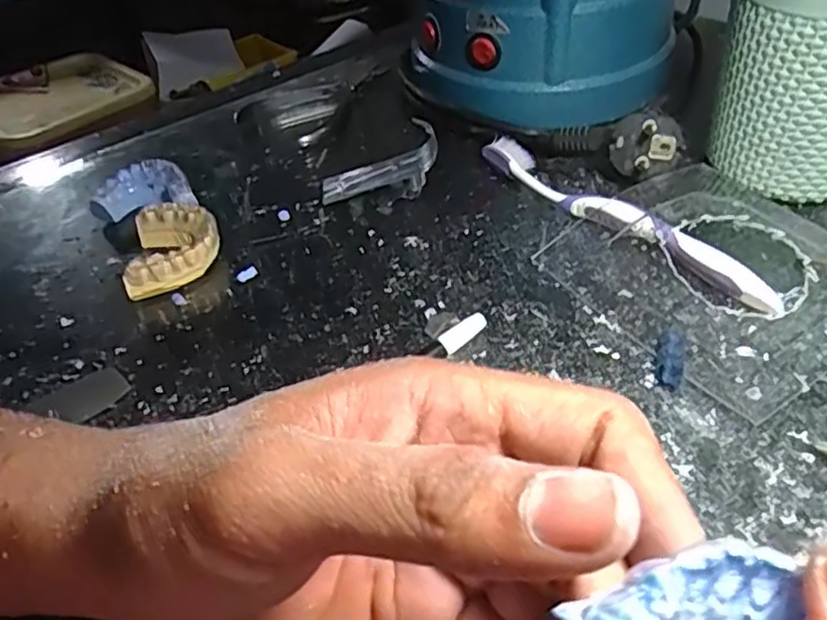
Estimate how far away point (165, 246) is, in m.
0.340
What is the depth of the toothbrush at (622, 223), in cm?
34.4
